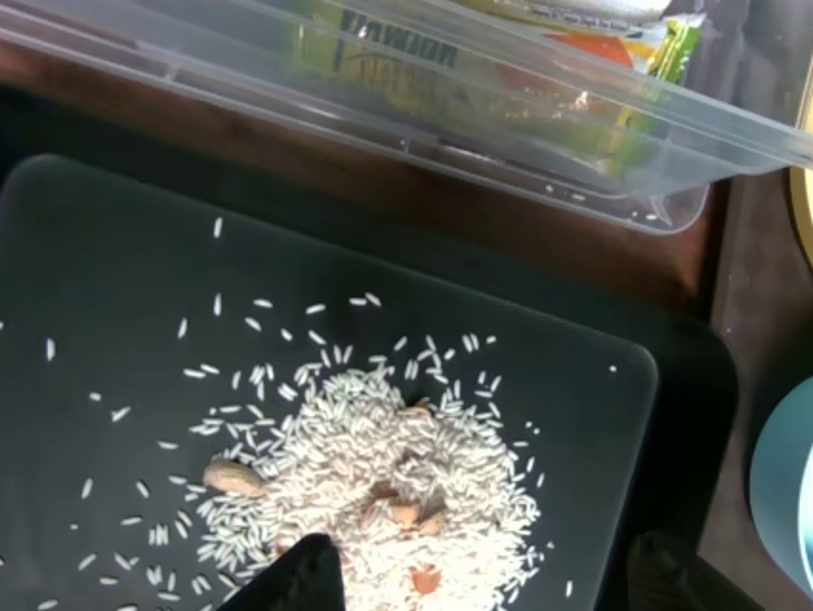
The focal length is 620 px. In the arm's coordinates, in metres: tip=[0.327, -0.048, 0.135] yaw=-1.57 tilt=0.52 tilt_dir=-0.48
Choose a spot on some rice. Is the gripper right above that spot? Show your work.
Rice: at (365, 436)
Going straight down, the gripper lands at: (381, 434)
Gap right in the image ≈ -0.006 m
Gap up in the image ≈ -0.001 m
Image right, in the arm's axes = (cos(yaw), sin(yaw)) = (cos(-1.57), sin(-1.57)) = (0.001, -1.000)
Image up, in the arm's axes = (-sin(yaw), cos(yaw)) = (1.000, 0.001)
Move = gap right × image right + gap up × image up = -0.006 × (0.001, -1.000) + (-0.001) × (1.000, 0.001) = (-0.001, 0.006) m
Target = tip + move = (0.327, -0.048) + (-0.001, 0.006) = (0.326, -0.042) m
Distance to move = √((-0.001)² + 0.006²) = 0.006 m
Lined up (within 0.02 m)? 0.006 < 0.02, so yes
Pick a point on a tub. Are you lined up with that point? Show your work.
Tub: at (439, 115)
Going straight down, the gripper lands at: (381, 434)
Gap right in the image ≈ 0.018 m
Gap up in the image ≈ 0.115 m
Image right, in the arm's axes = (cos(yaw), sin(yaw)) = (cos(-1.57), sin(-1.57)) = (0.001, -1.000)
Image up, in the arm's axes = (-sin(yaw), cos(yaw)) = (1.000, 0.001)
Move = gap right × image right + gap up × image up = 0.018 × (0.001, -1.000) + 0.115 × (1.000, 0.001) = (0.115, -0.018) m
Target = tip + move = (0.327, -0.048) + (0.115, -0.018) = (0.442, -0.066) m
Distance to move = √(0.115² + (-0.018)²) = 0.116 m
Lined up (within 0.02 m)? 0.116 ≥ 0.02, so no
